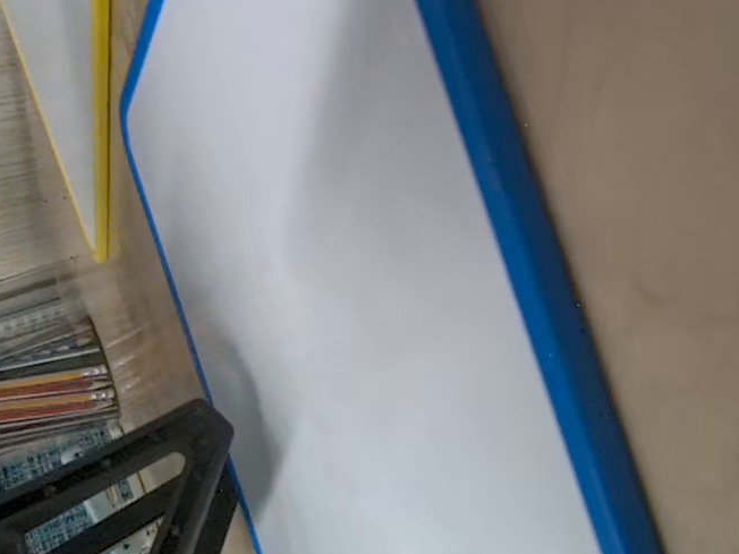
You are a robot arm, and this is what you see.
Estimate depth: the surface at 406,517. No need to be exact. Spell it out.
=> sixteen centimetres
Distance from camera to the surface at 277,103: does it exceed 8.3 centimetres? Write 1 for yes and 0 for no.
=> 1
What's the distance from my viewpoint to the surface at 330,189? No need to be exact. Spell it out.
=> fifteen centimetres
